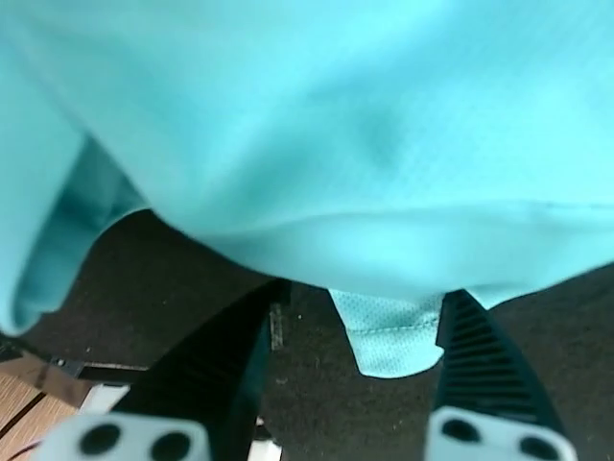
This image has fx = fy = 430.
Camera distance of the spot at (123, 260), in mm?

Around 145 mm.

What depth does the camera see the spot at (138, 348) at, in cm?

Roughly 18.2 cm.

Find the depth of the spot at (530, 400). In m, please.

About 0.083 m from the camera.

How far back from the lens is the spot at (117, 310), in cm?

It's about 16.5 cm away.

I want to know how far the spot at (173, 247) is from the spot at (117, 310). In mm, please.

About 48 mm.

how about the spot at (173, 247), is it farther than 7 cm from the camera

Yes.

